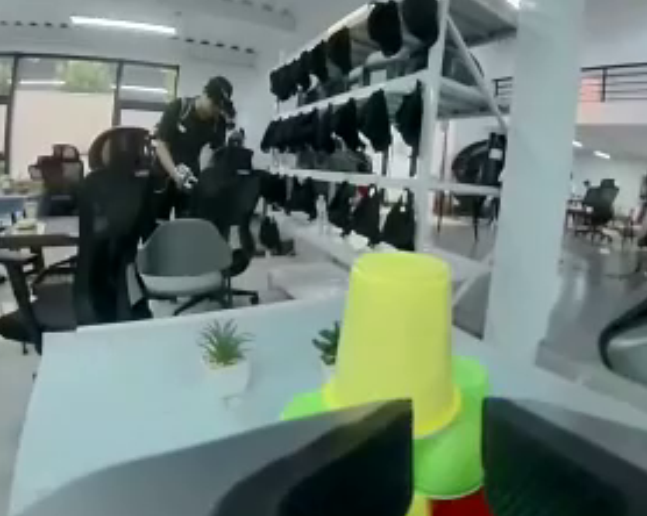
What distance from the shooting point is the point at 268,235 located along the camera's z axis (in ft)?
9.52

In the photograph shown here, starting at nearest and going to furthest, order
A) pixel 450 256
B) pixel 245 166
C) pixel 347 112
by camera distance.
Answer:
pixel 347 112 < pixel 450 256 < pixel 245 166

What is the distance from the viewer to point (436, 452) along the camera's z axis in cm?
19.6

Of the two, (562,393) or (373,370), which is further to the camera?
(562,393)

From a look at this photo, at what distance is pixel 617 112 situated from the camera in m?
4.57

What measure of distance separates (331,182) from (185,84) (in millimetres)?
4342

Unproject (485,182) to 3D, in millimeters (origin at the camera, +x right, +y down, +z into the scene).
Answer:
(736, -355, 1478)

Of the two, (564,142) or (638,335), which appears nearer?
(638,335)

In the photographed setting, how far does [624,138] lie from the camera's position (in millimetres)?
4500

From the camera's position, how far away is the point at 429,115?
1.19 m

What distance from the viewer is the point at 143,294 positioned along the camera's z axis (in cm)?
152.3

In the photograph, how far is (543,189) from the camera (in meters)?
1.26

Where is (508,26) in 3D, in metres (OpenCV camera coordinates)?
(0.830, -1.150, 1.328)

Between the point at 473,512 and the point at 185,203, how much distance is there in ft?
7.65

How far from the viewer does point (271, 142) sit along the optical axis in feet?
8.60

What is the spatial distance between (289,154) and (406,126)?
159.4 centimetres

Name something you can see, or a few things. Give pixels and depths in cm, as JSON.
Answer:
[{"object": "yellow cup", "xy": [399, 331], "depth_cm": 15.6}, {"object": "green cup", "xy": [457, 452], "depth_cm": 19.4}, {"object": "red cup", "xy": [461, 514], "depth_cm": 23.0}]

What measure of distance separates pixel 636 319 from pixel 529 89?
150.6 centimetres
